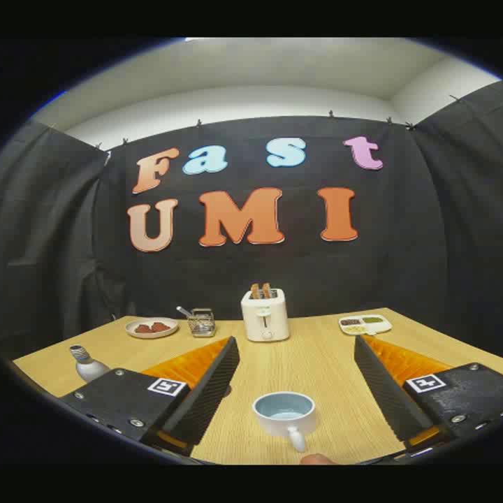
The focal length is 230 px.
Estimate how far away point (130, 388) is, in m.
0.06
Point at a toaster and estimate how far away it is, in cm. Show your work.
Location: (265, 315)
Opposite edges: (243, 318), (286, 312)
Size in the image = sqrt((286 - 243)^2 + (318 - 312)^2) = 43 px
Physical size ≈ 11.9 cm
Depth = focal length * physical size / size in the image = 230 * 11.9 / 43 = 63.7 cm
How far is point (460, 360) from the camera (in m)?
0.34
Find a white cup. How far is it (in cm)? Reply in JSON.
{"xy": [286, 407], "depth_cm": 27.0}
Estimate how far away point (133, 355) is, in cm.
47.8
